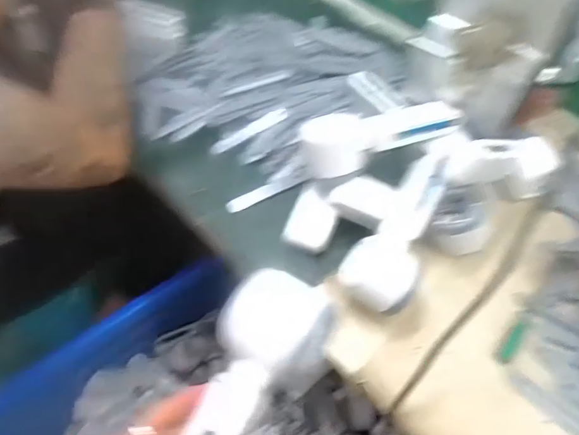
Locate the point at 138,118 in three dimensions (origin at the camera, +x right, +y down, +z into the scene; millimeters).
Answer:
(-179, -117, 542)

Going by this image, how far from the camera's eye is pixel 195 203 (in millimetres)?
497

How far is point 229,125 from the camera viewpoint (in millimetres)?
552

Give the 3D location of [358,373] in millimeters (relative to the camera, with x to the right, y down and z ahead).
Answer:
(60, 137, 400)

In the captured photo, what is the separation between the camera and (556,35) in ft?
1.429

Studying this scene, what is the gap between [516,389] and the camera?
1.292 ft

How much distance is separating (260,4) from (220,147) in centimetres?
31.6

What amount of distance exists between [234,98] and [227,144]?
2.92 inches

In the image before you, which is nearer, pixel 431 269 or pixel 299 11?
pixel 431 269

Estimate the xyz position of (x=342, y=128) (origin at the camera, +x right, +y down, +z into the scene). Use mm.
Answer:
(54, -89, 461)

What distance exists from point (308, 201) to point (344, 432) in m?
0.493

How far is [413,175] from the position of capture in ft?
1.563

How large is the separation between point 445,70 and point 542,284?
0.767ft

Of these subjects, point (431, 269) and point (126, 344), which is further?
point (126, 344)

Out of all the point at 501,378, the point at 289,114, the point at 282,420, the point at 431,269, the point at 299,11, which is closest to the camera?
the point at 501,378

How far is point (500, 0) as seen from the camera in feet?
1.467

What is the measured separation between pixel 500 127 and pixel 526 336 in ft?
0.678

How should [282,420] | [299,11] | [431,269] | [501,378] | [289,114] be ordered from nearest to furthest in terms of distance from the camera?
[501,378]
[431,269]
[289,114]
[299,11]
[282,420]

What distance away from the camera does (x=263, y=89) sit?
57.0 centimetres

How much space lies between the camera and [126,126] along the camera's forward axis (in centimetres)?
53.2

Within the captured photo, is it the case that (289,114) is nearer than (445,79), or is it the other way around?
(445,79)

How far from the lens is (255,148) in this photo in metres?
0.536

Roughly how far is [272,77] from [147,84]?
0.154 metres
